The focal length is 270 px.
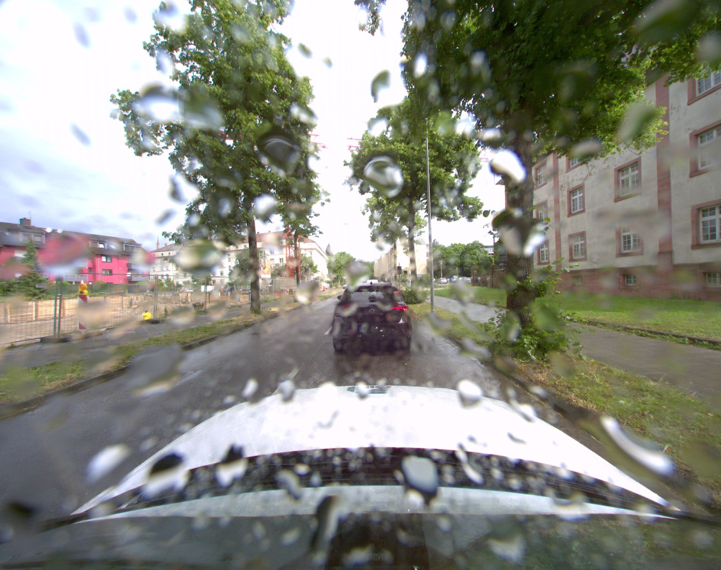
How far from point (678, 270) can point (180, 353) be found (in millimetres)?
21070

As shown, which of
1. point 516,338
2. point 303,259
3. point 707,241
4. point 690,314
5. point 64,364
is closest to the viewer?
point 516,338

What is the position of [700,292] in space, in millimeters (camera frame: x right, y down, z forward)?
(15312, 430, 12340)

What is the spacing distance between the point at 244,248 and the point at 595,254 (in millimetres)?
62026

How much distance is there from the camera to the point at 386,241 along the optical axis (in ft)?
92.6

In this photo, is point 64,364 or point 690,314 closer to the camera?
point 64,364

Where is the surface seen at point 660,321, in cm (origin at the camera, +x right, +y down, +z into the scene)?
(736, 93, 674)

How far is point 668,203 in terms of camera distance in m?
13.5

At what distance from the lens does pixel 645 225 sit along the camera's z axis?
577 inches

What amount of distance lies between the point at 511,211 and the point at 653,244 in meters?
15.5

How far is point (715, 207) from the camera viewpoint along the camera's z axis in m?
11.8

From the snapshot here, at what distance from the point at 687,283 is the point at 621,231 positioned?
180 inches

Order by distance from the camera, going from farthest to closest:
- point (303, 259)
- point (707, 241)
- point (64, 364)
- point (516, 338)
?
1. point (303, 259)
2. point (707, 241)
3. point (64, 364)
4. point (516, 338)

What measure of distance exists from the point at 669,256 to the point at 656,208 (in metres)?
2.59

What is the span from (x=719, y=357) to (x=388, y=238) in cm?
2477

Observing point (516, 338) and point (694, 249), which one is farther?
point (694, 249)

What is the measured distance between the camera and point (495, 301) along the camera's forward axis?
217 inches

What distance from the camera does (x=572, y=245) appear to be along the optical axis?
65.5ft

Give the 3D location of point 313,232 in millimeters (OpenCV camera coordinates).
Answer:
(-3741, -3597, 19234)

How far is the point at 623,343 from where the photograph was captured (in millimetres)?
5545

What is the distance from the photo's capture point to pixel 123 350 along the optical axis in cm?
629

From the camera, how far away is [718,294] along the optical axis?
11676 millimetres

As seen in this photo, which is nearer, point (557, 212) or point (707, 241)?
point (707, 241)
